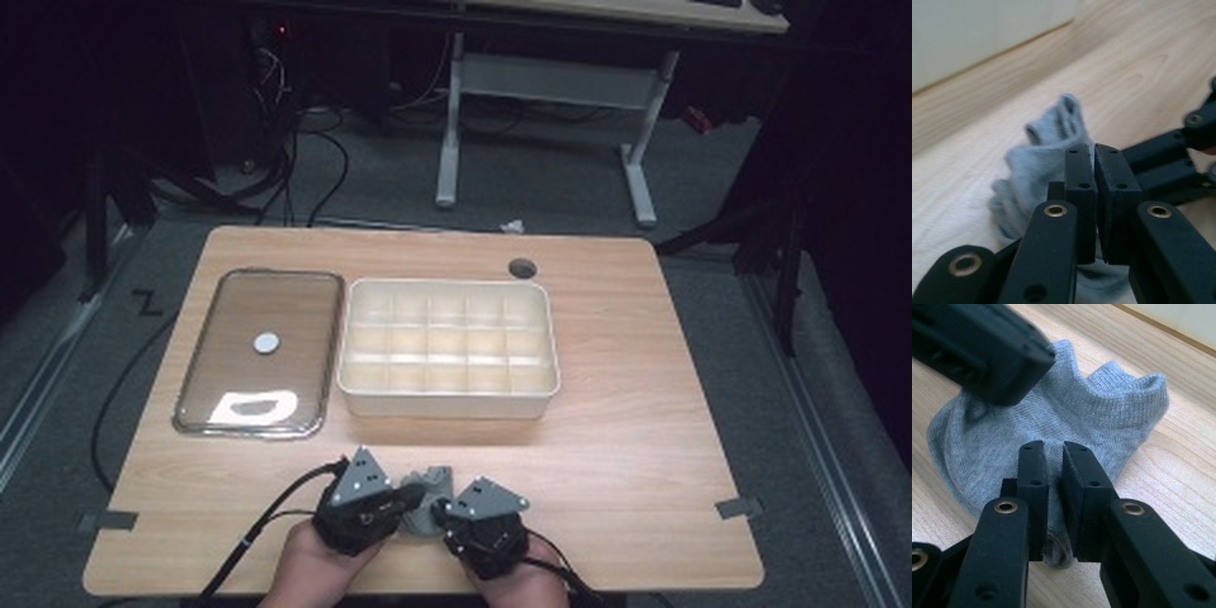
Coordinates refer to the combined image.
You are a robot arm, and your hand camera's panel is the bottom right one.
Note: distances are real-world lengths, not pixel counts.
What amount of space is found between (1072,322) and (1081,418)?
112 millimetres

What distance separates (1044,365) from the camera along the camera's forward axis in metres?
0.081

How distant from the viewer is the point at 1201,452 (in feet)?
0.456

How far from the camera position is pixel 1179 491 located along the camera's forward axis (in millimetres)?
127

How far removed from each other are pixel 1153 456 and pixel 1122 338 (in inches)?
3.35

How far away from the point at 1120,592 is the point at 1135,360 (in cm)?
13.8

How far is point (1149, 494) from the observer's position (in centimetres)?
12.4

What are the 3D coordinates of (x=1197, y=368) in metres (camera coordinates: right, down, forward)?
(0.077, -0.051, 0.169)

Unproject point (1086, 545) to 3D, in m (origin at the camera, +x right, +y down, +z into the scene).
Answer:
(0.006, 0.025, 0.077)

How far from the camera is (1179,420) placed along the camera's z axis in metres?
0.148

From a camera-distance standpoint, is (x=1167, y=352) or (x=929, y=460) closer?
(x=929, y=460)

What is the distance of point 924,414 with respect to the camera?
0.433 feet

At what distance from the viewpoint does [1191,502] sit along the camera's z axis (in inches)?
4.92

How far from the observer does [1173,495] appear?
12.6 centimetres

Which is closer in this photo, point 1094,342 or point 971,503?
point 971,503

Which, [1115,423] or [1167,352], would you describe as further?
[1167,352]
